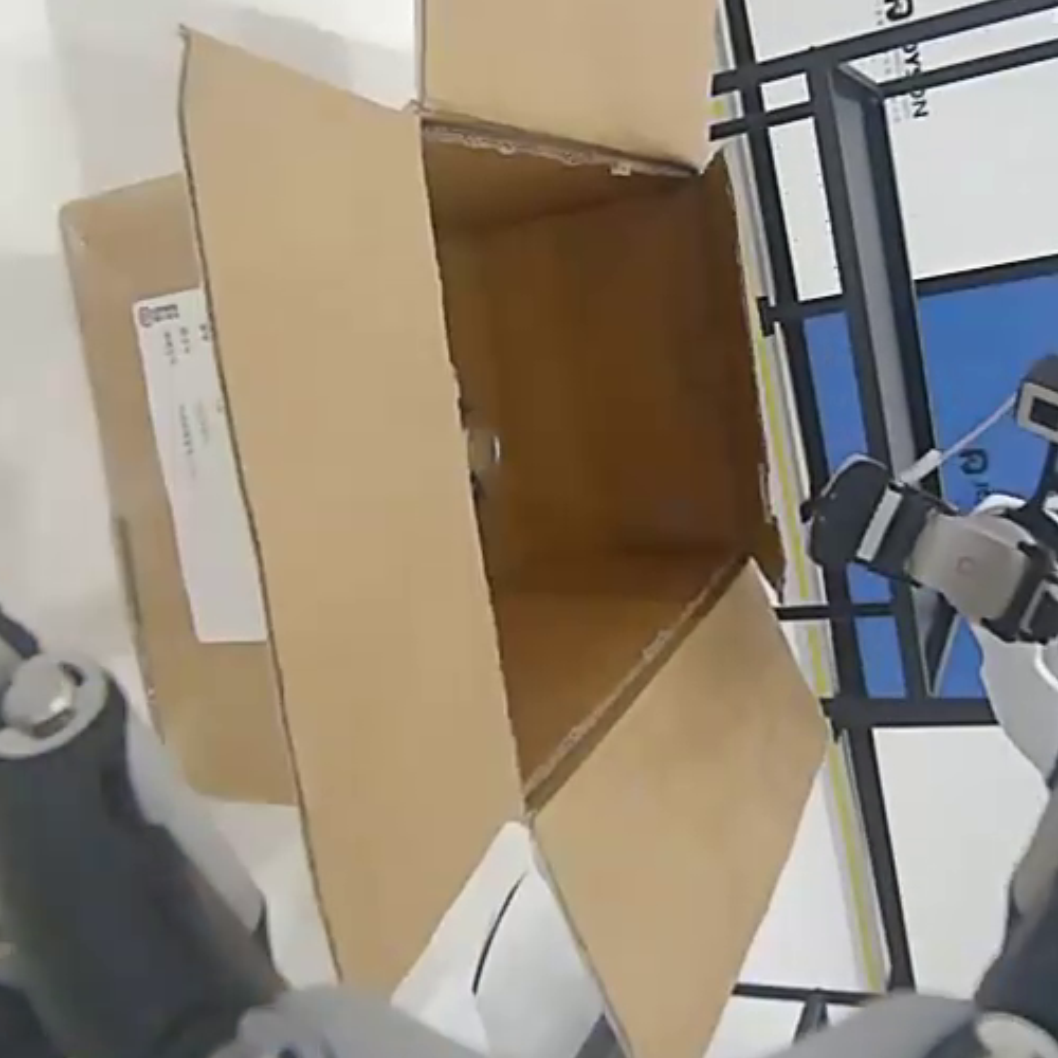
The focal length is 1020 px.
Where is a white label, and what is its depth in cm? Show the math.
Location: (214, 549)
Opposite edges: (166, 295), (233, 642)
Size in pixels = sqrt((233 - 166)**2 + (642 - 295)**2) = 353 px
True size ~ 12.8 cm
Distance = focal length * true size / size in pixels = 1020 * 12.8 / 353 = 37.0 cm
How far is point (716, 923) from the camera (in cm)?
41.8
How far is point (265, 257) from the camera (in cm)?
22.5
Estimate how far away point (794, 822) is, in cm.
51.2
